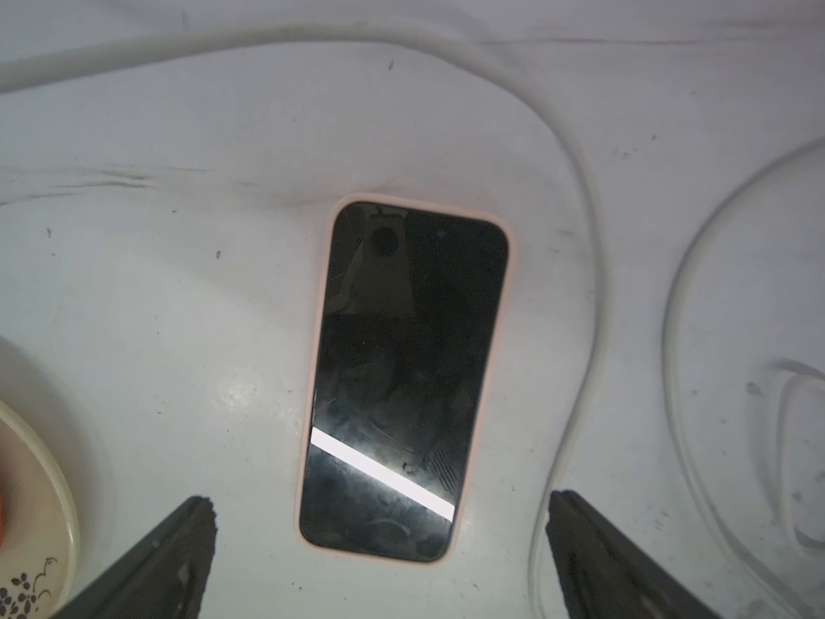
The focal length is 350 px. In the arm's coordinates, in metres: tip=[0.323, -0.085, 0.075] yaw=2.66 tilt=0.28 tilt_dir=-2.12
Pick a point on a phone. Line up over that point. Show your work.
Phone: pixel (418, 259)
Where the gripper would land: (361, 405)
Gap right in the picture ≈ 0.024 m
Gap up in the picture ≈ 0.060 m
Picture right, in the arm's axes = (cos(yaw), sin(yaw)) = (cos(2.66), sin(2.66)) = (-0.886, 0.463)
Picture up, in the arm's axes = (-sin(yaw), cos(yaw)) = (-0.463, -0.886)
Move = gap right · picture right + gap up · picture up = 0.024 · (-0.886, 0.463) + 0.060 · (-0.463, -0.886) = (-0.049, -0.042) m
Goal = tip + move = (0.323, -0.085) + (-0.049, -0.042) = (0.274, -0.127) m
Distance to move = √((-0.049)² + (-0.042)²) = 0.065 m
Already lined up (within 0.02 m)? 0.065 ≥ 0.02, so no
